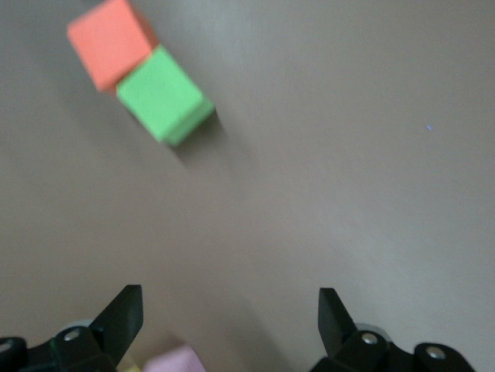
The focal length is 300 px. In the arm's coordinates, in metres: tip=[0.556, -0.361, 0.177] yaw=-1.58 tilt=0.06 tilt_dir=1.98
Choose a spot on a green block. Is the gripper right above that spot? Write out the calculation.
Green block: at (157, 92)
Where the gripper would land: (250, 226)
Gap right in the picture ≈ -0.077 m
Gap up in the picture ≈ 0.138 m
Picture right, in the arm's axes = (cos(yaw), sin(yaw)) = (cos(-1.58), sin(-1.58)) = (-0.009, -1.000)
Picture up, in the arm's axes = (-sin(yaw), cos(yaw)) = (1.000, -0.009)
Move = gap right × picture right + gap up × picture up = -0.077 × (-0.009, -1.000) + 0.138 × (1.000, -0.009) = (0.139, 0.076) m
Target = tip + move = (0.556, -0.361) + (0.139, 0.076) = (0.695, -0.285) m
Length of the move = √(0.139² + 0.076²) = 0.158 m
Lined up (within 0.02 m)? 0.158 ≥ 0.02, so no
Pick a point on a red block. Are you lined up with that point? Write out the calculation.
Red block: at (112, 38)
Where the gripper would land: (250, 226)
Gap right in the picture ≈ -0.116 m
Gap up in the picture ≈ 0.186 m
Picture right, in the arm's axes = (cos(yaw), sin(yaw)) = (cos(-1.58), sin(-1.58)) = (-0.009, -1.000)
Picture up, in the arm's axes = (-sin(yaw), cos(yaw)) = (1.000, -0.009)
Move = gap right × picture right + gap up × picture up = -0.116 × (-0.009, -1.000) + 0.186 × (1.000, -0.009) = (0.187, 0.114) m
Target = tip + move = (0.556, -0.361) + (0.187, 0.114) = (0.743, -0.247) m
Length of the move = √(0.187² + 0.114²) = 0.219 m
Lined up (within 0.02 m)? 0.219 ≥ 0.02, so no
